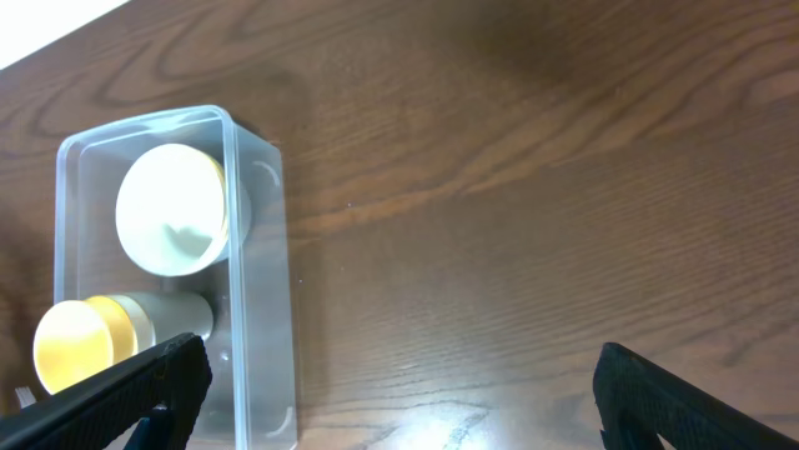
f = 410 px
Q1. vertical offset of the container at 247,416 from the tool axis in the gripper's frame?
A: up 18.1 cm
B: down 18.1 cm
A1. B

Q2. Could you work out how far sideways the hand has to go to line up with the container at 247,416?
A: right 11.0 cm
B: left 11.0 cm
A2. B

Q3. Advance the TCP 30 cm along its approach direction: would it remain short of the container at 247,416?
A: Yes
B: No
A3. B

